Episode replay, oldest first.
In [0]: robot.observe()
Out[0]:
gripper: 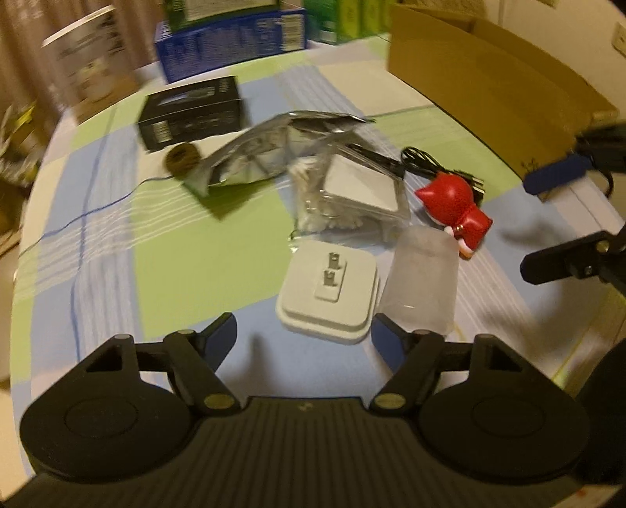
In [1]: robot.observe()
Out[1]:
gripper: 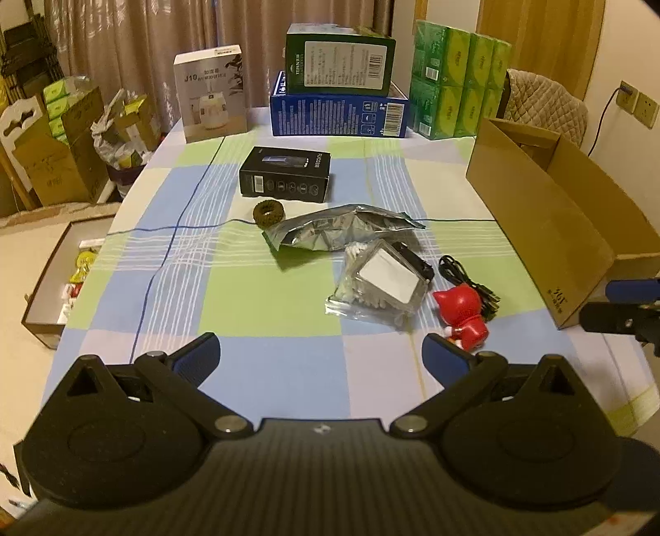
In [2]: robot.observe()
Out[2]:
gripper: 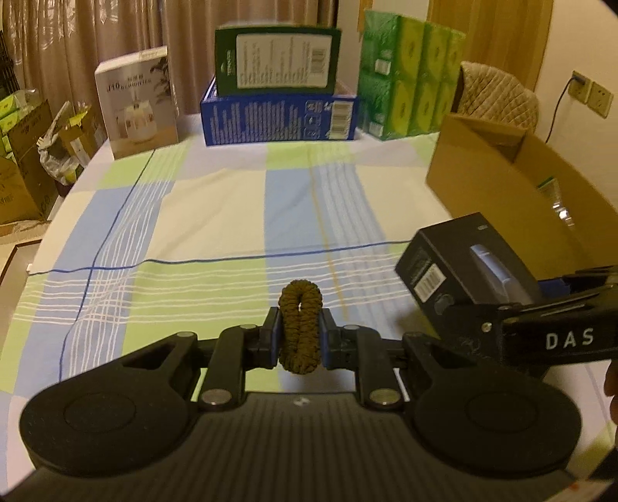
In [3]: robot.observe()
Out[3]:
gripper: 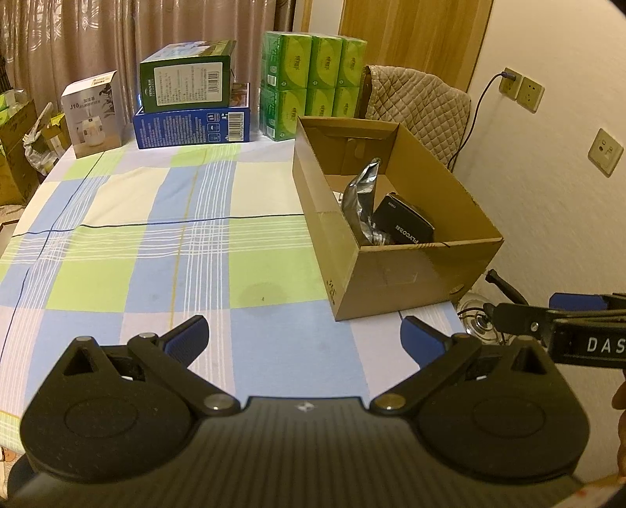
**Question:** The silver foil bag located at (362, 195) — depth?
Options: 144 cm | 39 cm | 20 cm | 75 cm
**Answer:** 39 cm

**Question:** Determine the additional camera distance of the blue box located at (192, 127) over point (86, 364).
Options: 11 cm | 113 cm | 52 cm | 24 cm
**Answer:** 52 cm

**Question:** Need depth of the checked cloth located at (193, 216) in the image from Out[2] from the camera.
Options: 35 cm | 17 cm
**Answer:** 35 cm

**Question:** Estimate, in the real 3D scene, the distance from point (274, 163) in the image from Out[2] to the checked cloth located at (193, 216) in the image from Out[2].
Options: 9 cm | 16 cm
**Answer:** 16 cm

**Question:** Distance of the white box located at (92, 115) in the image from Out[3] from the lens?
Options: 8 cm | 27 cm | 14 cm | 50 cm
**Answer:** 50 cm

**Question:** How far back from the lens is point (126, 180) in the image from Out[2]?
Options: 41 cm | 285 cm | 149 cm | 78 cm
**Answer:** 41 cm

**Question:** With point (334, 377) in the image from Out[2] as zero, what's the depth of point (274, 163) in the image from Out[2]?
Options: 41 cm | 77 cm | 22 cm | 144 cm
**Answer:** 22 cm

